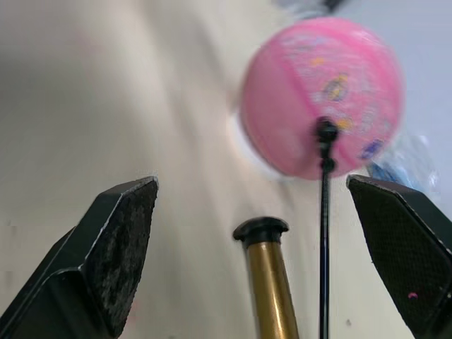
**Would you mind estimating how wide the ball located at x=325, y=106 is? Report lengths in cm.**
Maybe 15.4 cm.

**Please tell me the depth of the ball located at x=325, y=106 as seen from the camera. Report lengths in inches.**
I'd estimate 9.4 in.

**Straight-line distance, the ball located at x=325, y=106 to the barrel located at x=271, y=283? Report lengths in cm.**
Close to 15.5 cm.

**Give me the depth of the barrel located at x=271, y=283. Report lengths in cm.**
Depth: 22.7 cm.

